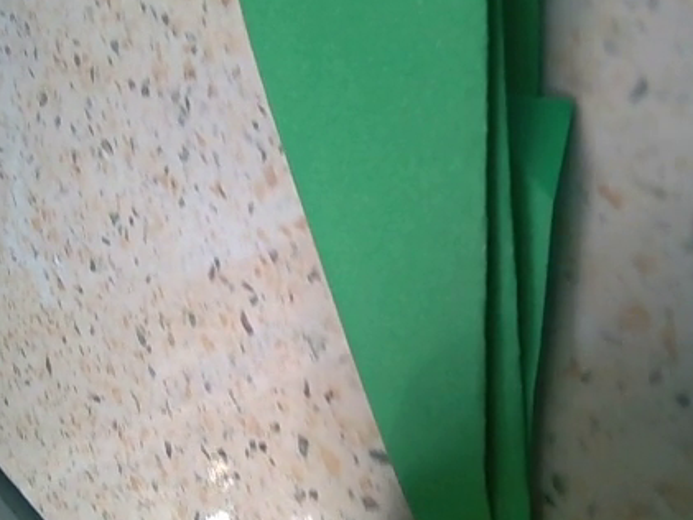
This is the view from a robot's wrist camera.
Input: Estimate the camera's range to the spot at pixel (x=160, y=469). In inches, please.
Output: 5.6
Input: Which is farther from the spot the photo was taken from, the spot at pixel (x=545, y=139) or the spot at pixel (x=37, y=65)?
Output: spot at pixel (x=37, y=65)
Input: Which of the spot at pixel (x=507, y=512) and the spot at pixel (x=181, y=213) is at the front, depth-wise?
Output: spot at pixel (x=507, y=512)
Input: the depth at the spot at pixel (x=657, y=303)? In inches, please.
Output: 2.4
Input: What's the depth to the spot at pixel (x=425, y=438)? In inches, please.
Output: 3.2
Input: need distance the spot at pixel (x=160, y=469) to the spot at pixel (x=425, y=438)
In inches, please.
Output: 3.3
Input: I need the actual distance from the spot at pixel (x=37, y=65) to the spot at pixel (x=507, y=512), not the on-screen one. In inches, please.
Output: 5.5
